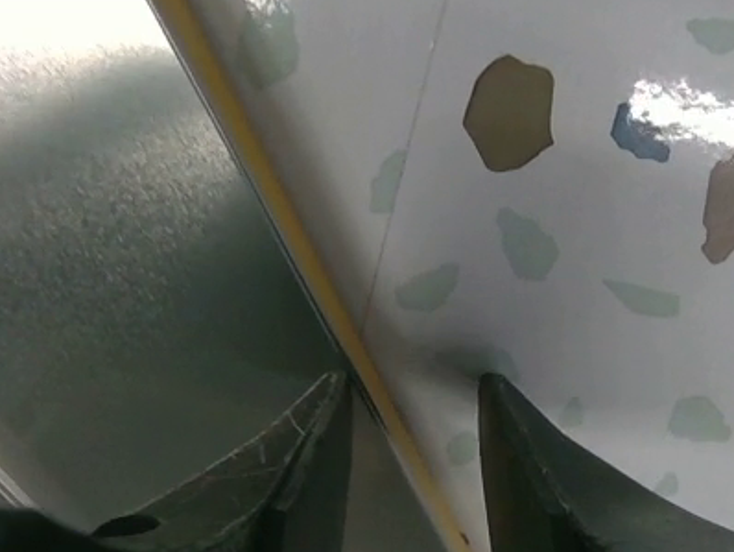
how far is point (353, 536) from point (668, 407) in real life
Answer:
About 3.4 in.
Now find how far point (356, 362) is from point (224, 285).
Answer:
Best guess: 1.2 in.
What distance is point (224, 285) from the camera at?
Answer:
Somewhere near 5.7 in.
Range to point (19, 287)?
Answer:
6.1 in, roughly.
